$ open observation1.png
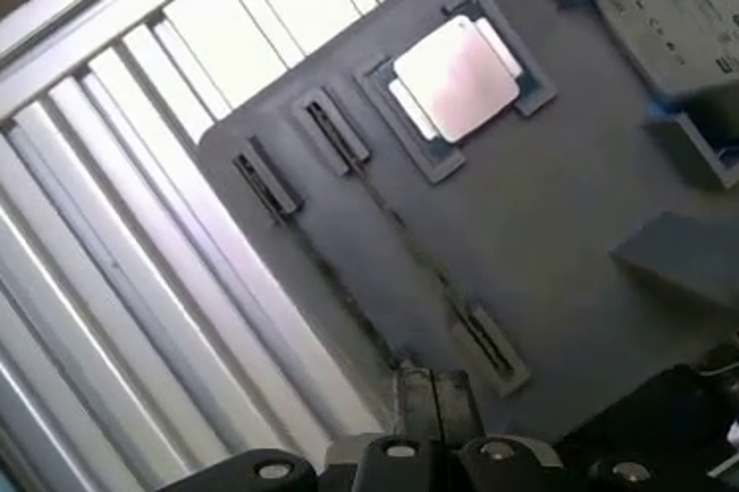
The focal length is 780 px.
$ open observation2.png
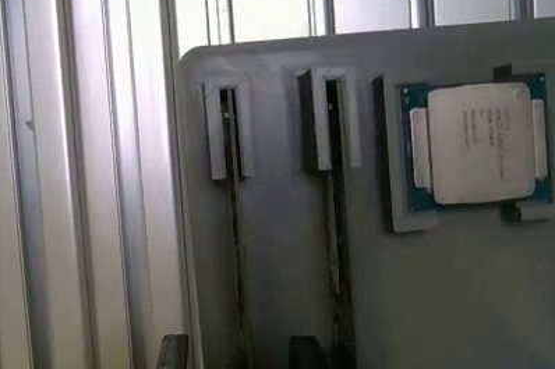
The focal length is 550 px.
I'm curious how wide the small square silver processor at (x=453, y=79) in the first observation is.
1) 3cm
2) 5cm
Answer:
2)
